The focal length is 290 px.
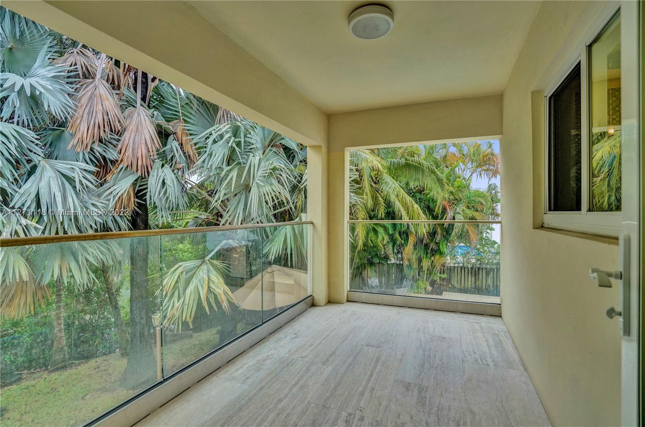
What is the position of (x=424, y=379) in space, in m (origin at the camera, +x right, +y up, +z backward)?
(0.75, -1.22, -2.10)

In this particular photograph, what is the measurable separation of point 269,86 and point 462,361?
2.96 meters

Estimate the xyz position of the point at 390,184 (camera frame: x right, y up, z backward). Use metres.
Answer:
(1.60, 0.68, -6.73)

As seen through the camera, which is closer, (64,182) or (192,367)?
(192,367)

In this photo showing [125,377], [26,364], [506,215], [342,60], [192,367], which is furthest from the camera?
[506,215]

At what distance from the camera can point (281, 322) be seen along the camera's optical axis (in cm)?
316

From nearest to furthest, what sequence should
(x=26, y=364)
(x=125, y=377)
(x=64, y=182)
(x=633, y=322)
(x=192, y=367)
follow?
(x=633, y=322)
(x=26, y=364)
(x=125, y=377)
(x=192, y=367)
(x=64, y=182)

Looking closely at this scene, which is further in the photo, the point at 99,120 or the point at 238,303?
the point at 99,120

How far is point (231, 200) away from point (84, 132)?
2189mm

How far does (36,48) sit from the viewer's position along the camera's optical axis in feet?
12.2

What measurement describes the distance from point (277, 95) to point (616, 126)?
2486 millimetres

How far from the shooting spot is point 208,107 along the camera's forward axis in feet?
16.5

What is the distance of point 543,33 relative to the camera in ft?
5.94

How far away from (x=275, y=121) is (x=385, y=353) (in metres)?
2.37

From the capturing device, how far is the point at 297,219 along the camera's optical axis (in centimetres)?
557

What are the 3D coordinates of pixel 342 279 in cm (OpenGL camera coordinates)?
(27, -92, -401)

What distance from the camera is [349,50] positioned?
93.5 inches

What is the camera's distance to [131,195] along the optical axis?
4383mm

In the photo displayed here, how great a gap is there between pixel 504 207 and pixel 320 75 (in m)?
2.46

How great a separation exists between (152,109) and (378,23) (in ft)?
14.5

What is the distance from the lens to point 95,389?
1.52m

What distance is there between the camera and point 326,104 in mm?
3633

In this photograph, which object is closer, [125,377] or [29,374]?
[29,374]
